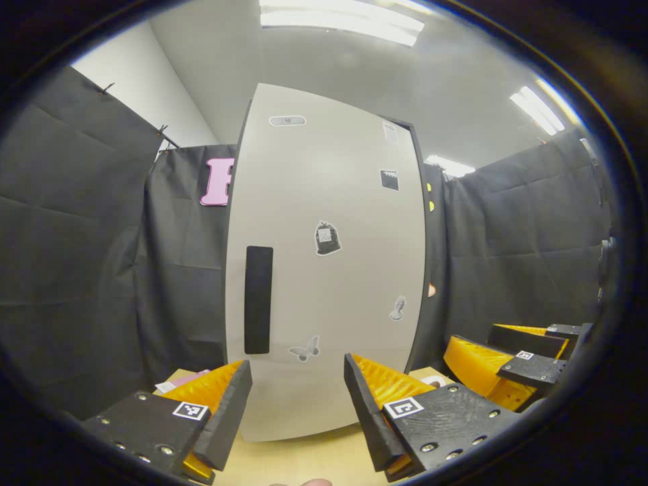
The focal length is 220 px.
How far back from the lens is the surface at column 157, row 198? approx. 89.1 cm
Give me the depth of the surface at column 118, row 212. approx. 67.0 cm
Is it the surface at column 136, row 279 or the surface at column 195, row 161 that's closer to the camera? the surface at column 136, row 279
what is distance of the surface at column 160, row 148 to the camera approx. 99.1 cm
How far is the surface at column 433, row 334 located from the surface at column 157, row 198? approx. 175.2 cm
